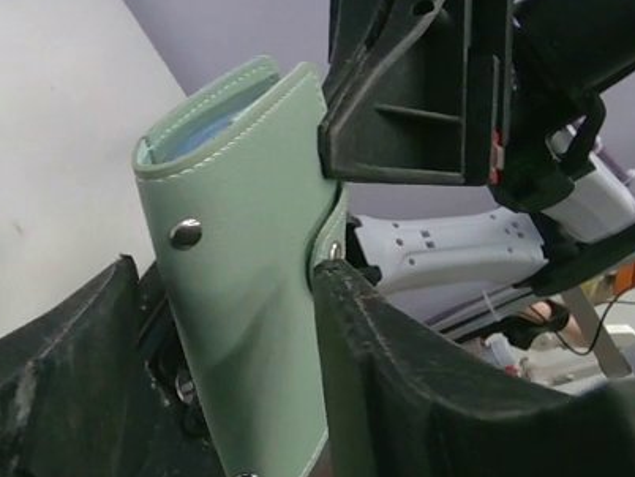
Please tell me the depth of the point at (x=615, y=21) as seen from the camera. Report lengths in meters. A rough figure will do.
Close to 0.28 meters.

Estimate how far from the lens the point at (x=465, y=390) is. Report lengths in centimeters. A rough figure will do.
It's about 7 centimeters away.

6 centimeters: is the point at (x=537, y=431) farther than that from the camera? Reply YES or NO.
NO

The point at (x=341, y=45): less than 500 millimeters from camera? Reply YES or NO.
YES

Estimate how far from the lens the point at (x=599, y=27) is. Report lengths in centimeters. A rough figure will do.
The camera is 29 centimeters from the point at (x=599, y=27).

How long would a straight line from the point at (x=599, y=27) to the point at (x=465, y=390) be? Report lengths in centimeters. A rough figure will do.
It comes to 26 centimeters.

